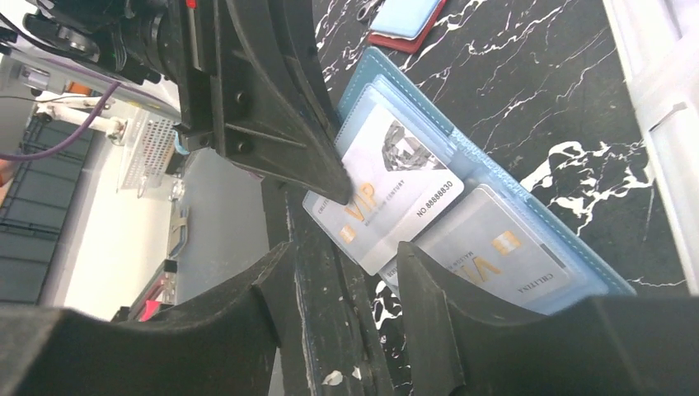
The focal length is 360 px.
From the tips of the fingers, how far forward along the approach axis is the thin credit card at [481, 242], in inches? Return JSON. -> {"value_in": 0.3}
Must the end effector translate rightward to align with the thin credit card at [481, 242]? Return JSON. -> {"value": true}
